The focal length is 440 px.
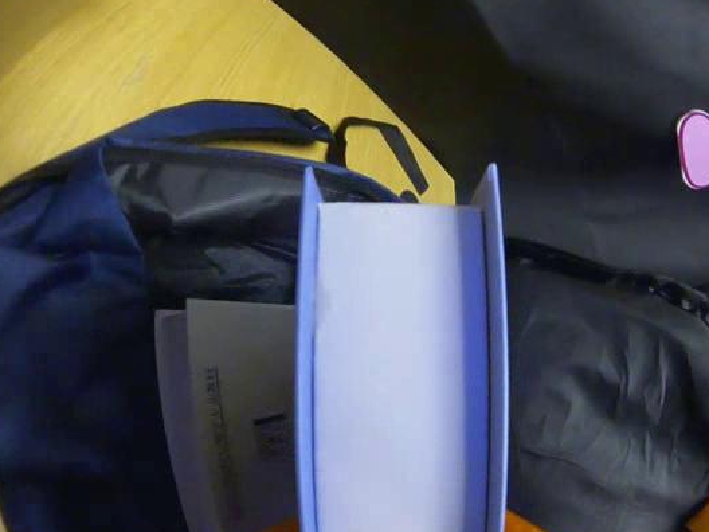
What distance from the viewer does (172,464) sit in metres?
0.191

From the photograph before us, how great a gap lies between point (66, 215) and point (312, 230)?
0.482ft

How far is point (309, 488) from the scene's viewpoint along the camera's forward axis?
0.076m

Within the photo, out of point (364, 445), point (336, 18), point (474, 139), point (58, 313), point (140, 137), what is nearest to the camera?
point (364, 445)

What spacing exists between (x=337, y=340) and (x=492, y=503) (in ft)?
0.169

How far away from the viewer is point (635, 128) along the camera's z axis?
0.438 metres

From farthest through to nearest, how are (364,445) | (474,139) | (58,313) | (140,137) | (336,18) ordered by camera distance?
(474,139) → (336,18) → (140,137) → (58,313) → (364,445)

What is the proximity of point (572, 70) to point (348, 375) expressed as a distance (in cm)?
47.1

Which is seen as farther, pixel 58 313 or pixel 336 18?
pixel 336 18

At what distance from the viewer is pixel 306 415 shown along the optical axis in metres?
0.080

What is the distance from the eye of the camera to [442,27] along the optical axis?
1.268 ft

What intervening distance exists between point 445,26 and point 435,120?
0.165 m

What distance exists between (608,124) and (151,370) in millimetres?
561

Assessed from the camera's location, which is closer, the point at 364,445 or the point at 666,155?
the point at 364,445

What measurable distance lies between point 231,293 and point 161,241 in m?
0.061

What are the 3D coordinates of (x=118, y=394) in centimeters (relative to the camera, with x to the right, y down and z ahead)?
(-12.1, 6.7, 18.1)

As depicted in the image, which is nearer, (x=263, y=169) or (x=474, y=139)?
(x=263, y=169)

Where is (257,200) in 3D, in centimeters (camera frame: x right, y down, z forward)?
(-5.4, -4.1, 22.7)

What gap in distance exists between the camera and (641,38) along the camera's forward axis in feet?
1.028

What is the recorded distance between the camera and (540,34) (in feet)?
1.177

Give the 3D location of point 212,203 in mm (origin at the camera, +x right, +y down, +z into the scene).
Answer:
(-75, -39, 215)

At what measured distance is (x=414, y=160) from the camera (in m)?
0.539

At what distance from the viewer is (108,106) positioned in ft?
0.749
